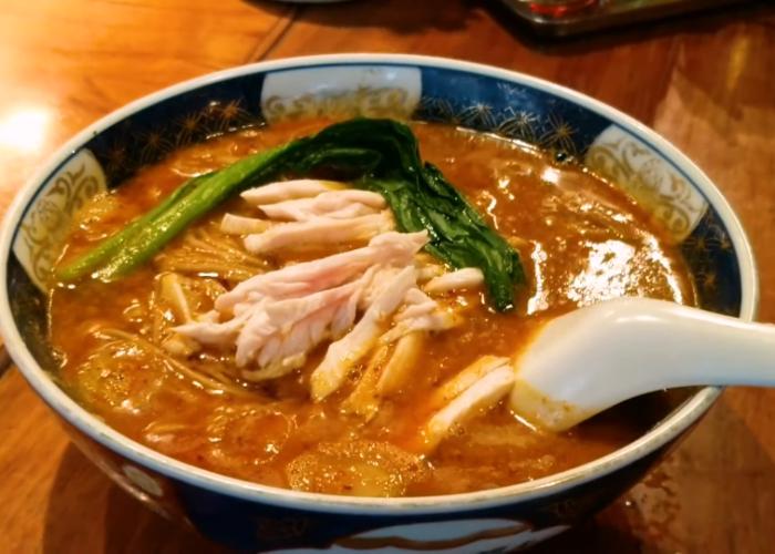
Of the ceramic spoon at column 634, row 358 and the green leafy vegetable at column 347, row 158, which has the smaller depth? ceramic spoon
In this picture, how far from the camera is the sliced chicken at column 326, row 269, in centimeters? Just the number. 35.6
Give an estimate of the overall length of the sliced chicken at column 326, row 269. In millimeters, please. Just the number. 59
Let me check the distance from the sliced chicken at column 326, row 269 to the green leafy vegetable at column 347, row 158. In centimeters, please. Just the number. 6.2
